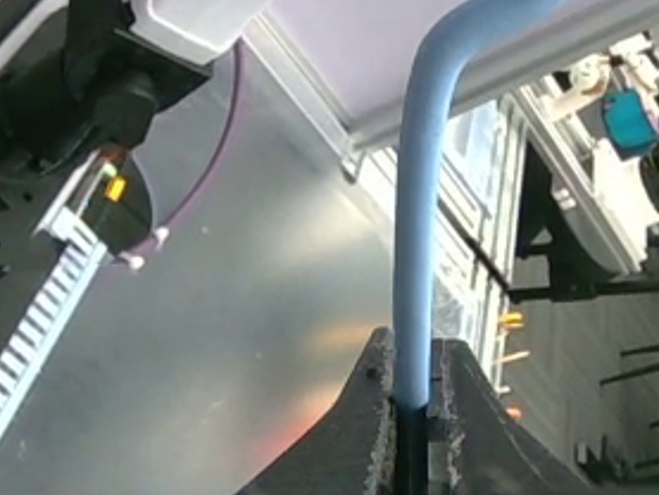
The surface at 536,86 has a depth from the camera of 1.38 m.
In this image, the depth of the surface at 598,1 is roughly 0.78 m.
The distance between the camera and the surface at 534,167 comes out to 1.48 m.
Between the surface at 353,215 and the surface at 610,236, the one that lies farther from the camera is the surface at 610,236.
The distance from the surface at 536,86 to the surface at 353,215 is 0.61 m.
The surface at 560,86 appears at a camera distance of 1.42 m.
